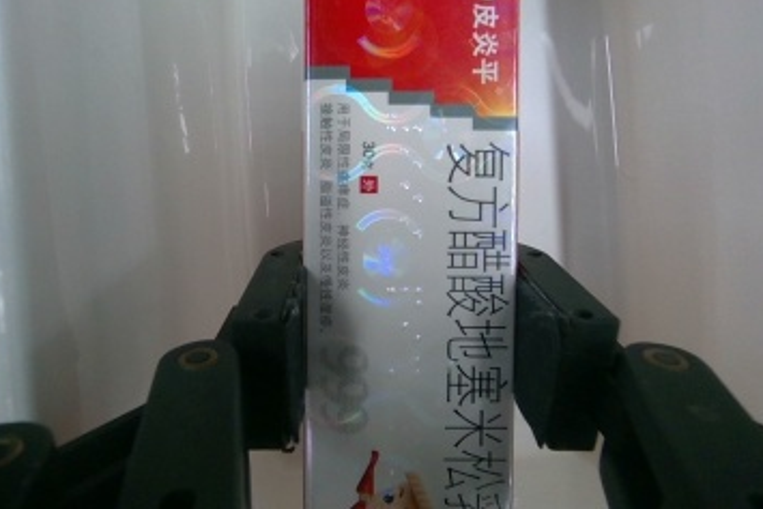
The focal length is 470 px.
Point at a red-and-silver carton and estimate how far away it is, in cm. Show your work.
Location: (413, 209)
Opposite edges: (304, 251), (514, 251)
Size in pixels = 514 - 304 = 210 px
Actual size ≈ 4.0 cm
Distance = focal length × actual size / size in pixels = 470 × 4.0 / 210 = 9.0 cm
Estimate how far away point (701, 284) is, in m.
0.197
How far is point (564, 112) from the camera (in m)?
0.192
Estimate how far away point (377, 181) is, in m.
0.089
